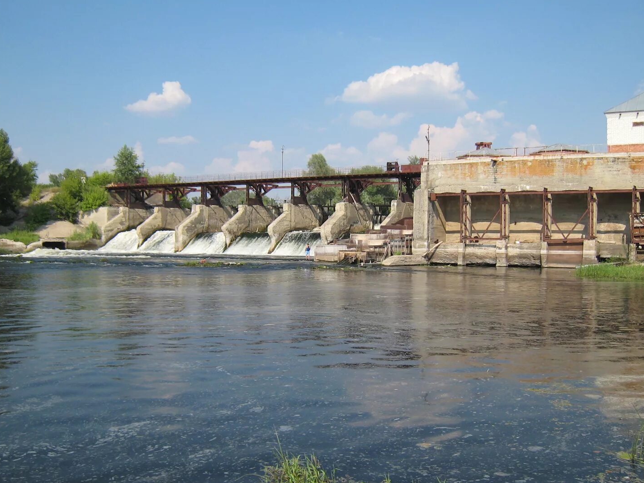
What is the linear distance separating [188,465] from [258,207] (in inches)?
2206

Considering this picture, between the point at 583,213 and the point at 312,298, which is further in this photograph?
the point at 583,213

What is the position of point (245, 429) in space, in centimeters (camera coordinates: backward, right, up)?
(-735, -87, -216)

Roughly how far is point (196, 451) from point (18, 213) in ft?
239

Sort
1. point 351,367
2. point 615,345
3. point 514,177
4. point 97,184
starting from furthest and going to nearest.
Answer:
point 97,184 > point 514,177 > point 615,345 > point 351,367

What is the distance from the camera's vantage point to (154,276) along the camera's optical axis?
3290 cm

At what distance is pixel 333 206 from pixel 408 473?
69.0m

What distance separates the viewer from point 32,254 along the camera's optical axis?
180 feet

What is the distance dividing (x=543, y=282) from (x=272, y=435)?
962 inches

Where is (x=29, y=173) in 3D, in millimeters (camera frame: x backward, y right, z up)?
(-69788, -31488, 7322)

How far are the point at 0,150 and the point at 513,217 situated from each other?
49.4m

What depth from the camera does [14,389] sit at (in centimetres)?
918

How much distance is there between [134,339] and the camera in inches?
531

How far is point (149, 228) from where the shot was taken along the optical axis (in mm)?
65813

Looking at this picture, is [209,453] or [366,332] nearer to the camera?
[209,453]

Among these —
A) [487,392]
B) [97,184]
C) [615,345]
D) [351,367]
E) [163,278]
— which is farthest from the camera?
[97,184]

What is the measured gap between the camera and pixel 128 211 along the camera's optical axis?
6971cm

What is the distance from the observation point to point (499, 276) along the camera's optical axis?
33461 mm

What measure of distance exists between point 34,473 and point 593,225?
38.9 meters

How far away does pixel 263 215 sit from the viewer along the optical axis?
62.0 m

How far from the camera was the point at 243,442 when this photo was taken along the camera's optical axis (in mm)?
6930

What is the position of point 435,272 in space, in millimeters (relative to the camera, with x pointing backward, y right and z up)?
(-37015, 6602, -1774)

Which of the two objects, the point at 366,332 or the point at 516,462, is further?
the point at 366,332
